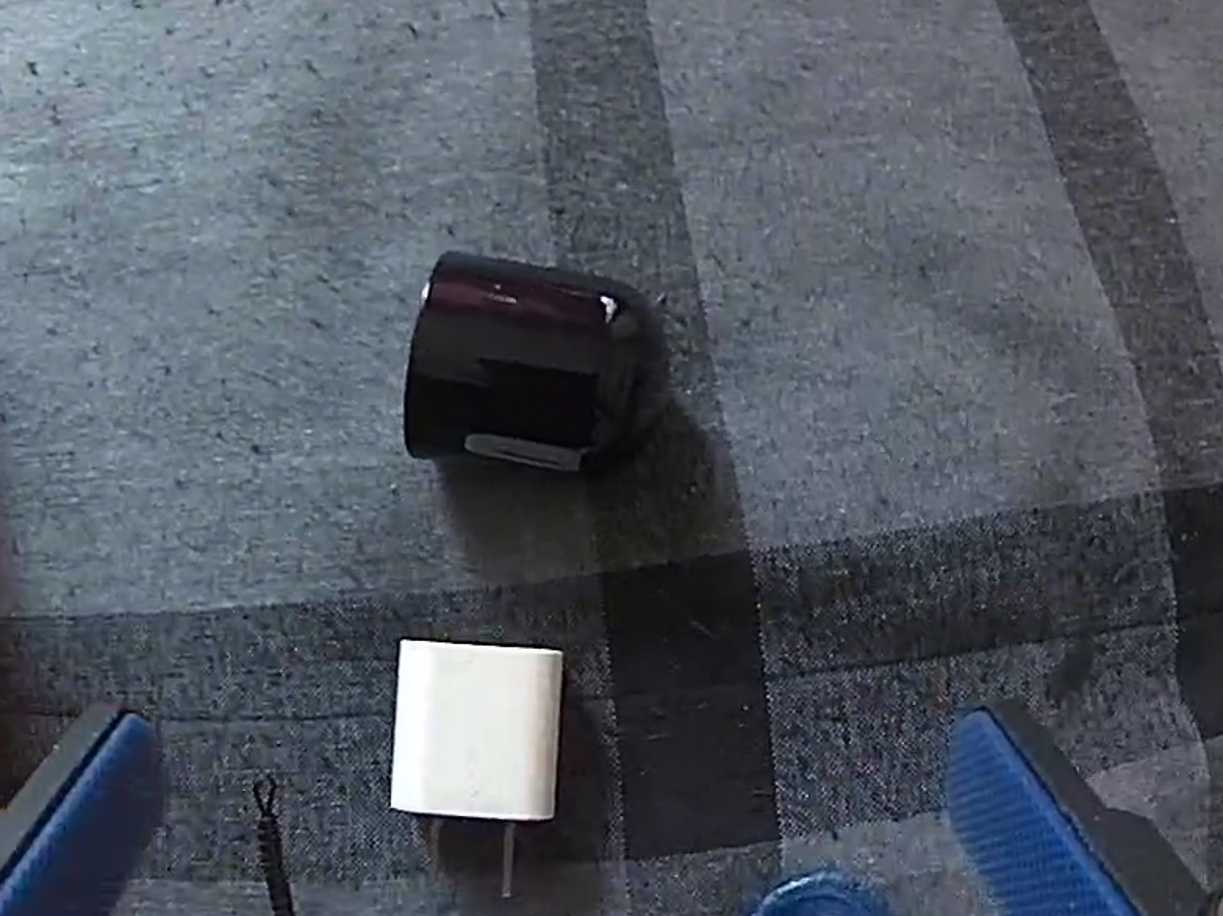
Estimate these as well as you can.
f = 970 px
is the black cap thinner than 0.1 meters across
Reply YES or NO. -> YES
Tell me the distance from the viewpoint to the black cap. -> ~0.156 meters
